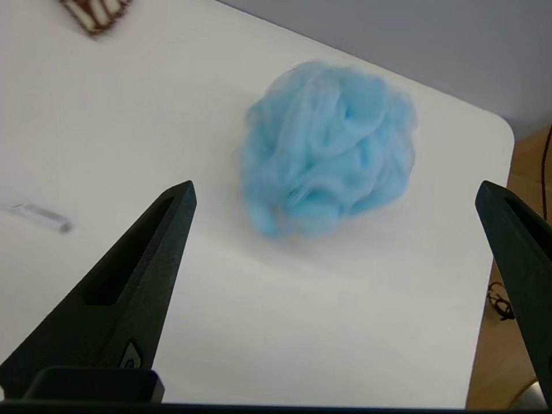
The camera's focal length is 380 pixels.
Question: Am I right that point x=463, y=23 is closer to the camera than the pouf, or not? Answer NOT_FOUND if you can't see it.
Answer: nope

